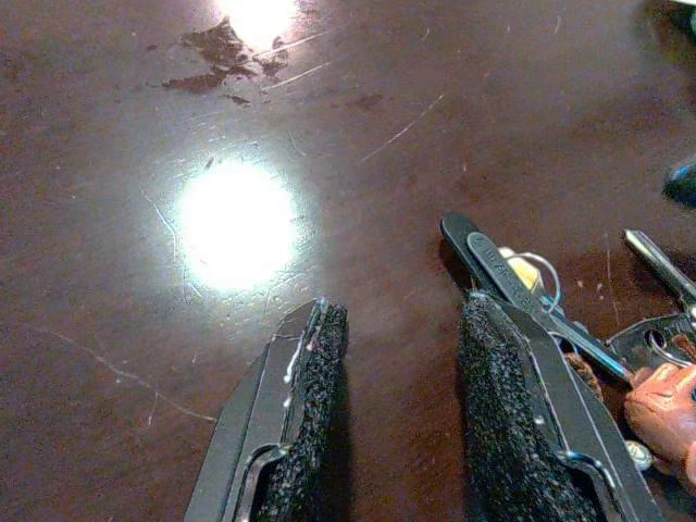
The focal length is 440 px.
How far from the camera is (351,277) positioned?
0.399 ft

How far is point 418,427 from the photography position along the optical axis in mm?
107

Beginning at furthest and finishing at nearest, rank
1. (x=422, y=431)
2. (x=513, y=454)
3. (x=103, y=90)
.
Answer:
(x=103, y=90) > (x=422, y=431) > (x=513, y=454)

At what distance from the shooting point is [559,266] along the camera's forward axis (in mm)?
129

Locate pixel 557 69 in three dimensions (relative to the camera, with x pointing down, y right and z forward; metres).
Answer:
(-0.070, 0.075, 0.161)

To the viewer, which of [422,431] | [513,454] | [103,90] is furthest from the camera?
[103,90]

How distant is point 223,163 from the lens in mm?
132

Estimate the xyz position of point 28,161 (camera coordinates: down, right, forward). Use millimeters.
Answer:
(-28, -91, 124)

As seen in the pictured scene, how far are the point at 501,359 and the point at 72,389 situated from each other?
9.6 centimetres

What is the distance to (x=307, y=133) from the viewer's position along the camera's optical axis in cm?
13.9

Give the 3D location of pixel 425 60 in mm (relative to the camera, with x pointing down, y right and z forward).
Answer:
(-71, 26, 156)

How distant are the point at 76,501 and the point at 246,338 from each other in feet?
0.159

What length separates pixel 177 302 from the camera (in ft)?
0.372

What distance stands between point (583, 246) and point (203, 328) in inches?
4.37

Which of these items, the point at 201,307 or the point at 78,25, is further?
the point at 78,25

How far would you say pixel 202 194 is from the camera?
127 mm

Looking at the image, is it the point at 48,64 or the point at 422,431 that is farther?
the point at 48,64

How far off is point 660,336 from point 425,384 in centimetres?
6.6

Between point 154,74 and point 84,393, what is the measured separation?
3.87 inches

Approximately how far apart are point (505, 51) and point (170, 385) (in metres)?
0.156

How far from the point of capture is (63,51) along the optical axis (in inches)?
5.49

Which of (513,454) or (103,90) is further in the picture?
(103,90)

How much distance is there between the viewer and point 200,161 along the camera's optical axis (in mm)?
131
